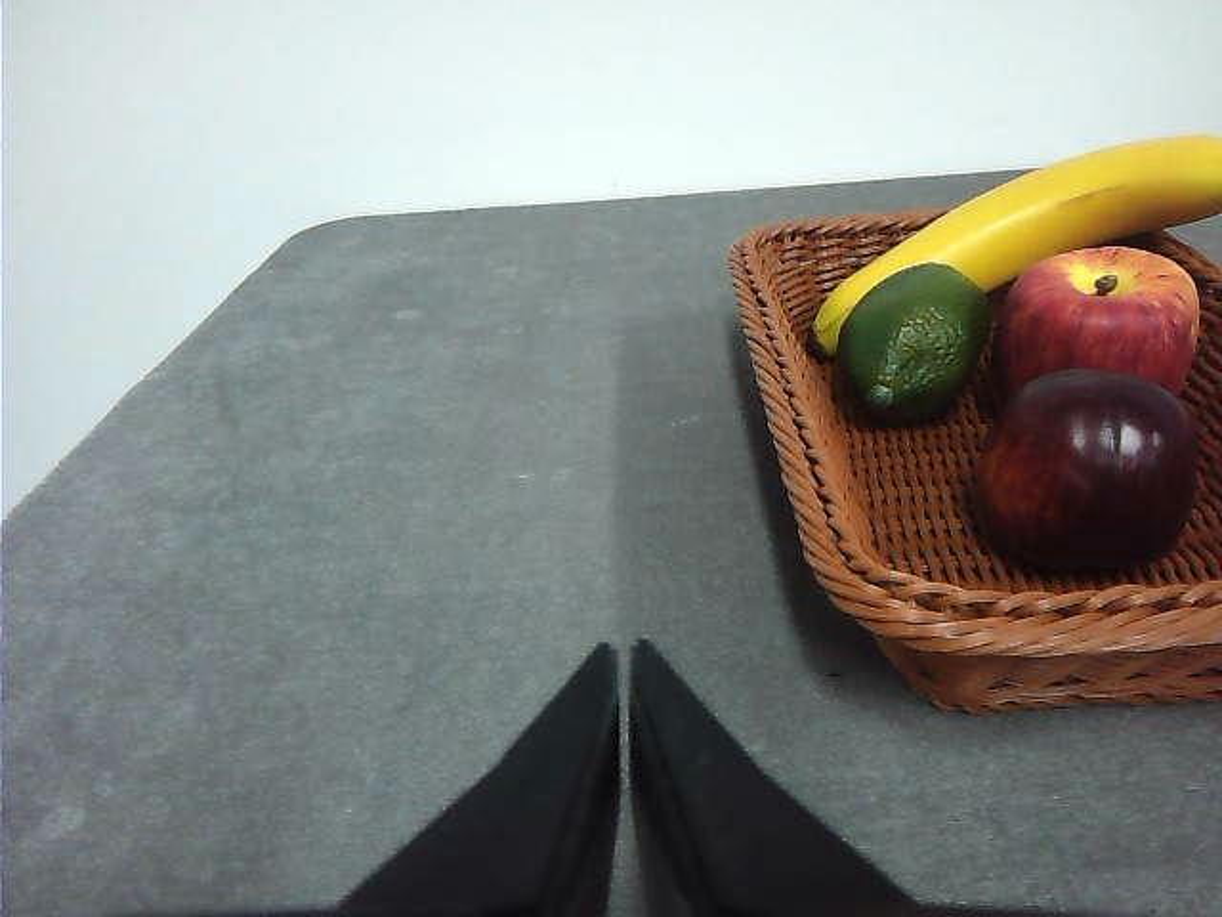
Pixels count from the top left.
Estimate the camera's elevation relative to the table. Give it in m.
0.21 m
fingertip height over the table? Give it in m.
0.11 m
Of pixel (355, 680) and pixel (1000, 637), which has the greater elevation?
pixel (1000, 637)
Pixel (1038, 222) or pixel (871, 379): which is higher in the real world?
pixel (1038, 222)
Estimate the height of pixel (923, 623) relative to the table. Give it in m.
0.06 m
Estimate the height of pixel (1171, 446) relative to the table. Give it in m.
0.06 m
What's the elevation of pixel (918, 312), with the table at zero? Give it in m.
0.06 m
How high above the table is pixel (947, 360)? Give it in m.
0.05 m
